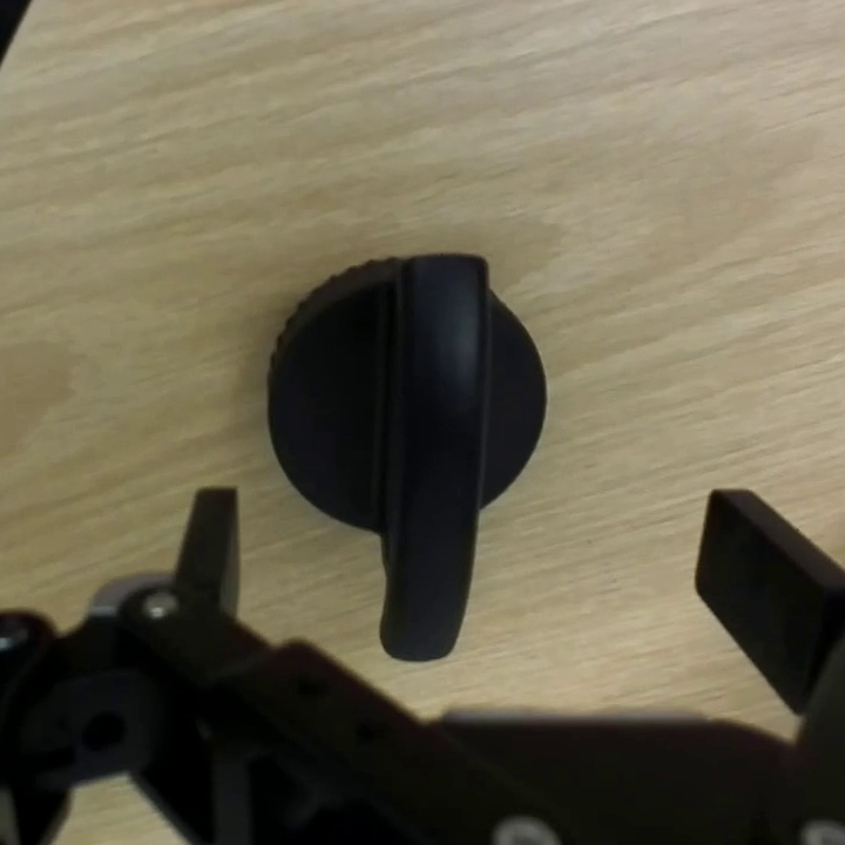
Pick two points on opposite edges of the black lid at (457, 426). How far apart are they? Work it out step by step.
Actual size ≈ 6.5 cm
Endpoints: (317, 507), (544, 378)
Size in pixels = √((544 − 317)² + (507 − 378)²) = 261 px
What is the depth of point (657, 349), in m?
0.226
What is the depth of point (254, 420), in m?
0.228
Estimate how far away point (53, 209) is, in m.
0.203
